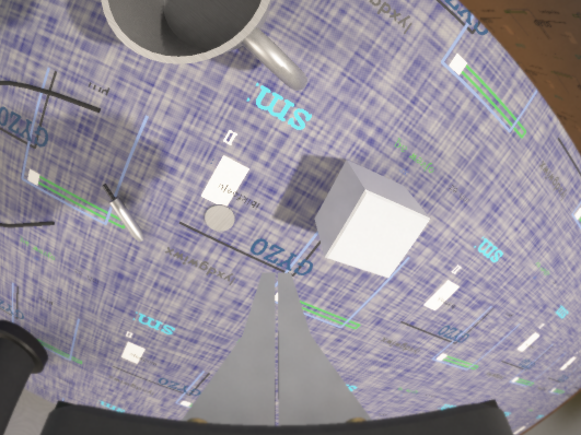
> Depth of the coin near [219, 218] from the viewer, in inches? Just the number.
9.7
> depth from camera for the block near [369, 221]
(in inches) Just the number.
7.9
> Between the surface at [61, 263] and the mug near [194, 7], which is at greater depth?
surface at [61, 263]
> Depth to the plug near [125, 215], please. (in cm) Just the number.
23.3
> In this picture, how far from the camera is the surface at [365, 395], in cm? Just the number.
39.9
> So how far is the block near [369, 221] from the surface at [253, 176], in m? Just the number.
0.087
